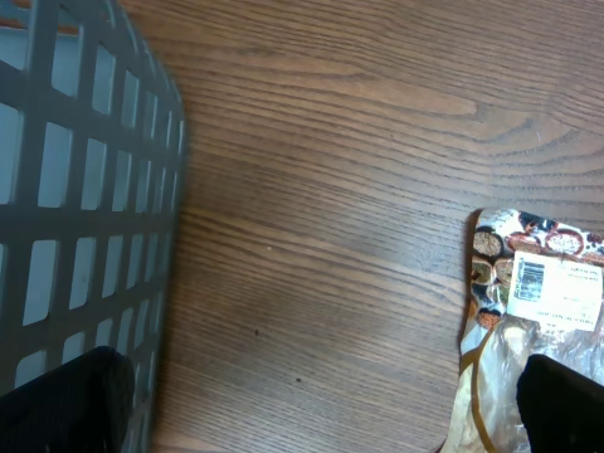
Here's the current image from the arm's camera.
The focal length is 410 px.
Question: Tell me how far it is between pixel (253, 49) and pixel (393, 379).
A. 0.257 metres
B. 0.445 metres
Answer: A

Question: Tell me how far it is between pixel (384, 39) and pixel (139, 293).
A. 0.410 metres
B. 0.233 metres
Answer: B

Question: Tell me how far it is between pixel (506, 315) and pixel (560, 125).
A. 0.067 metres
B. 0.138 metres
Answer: B

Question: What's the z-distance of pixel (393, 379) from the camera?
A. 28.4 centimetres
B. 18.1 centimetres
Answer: A

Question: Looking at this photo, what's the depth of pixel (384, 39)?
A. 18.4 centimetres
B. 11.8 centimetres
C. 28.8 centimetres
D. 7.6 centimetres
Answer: C

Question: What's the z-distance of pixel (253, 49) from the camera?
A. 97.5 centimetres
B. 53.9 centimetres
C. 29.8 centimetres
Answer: C

